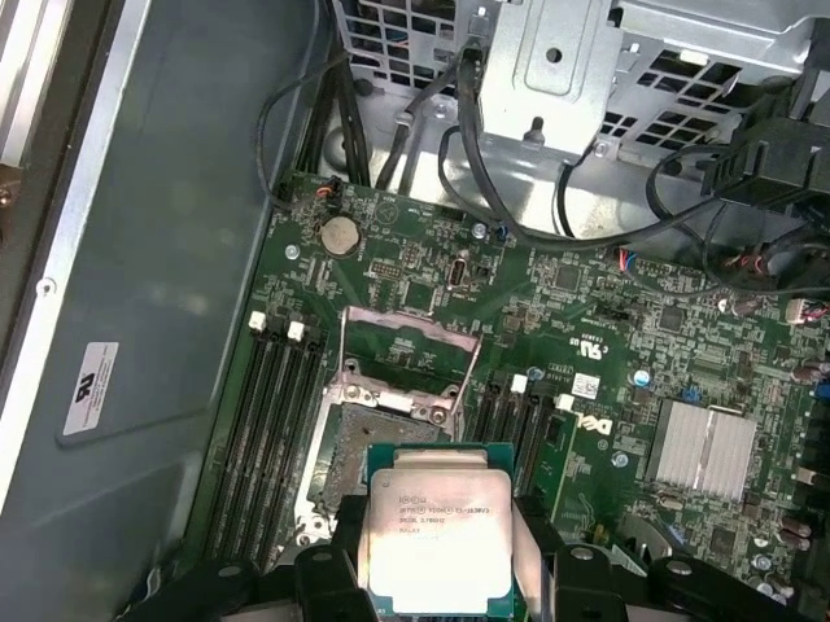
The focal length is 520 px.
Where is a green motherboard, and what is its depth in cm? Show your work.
Position in the image: (603, 353)
Endpoints: (231, 363), (792, 504)
Span in the image = √((792 − 231)² + (504 − 363)²) = 578 px
True span ≈ 30.2 cm
Depth = focal length × true span / span in the image = 520 × 30.2 / 578 = 27.2 cm
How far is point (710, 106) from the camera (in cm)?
23.3
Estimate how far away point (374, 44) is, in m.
0.254
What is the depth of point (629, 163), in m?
0.291
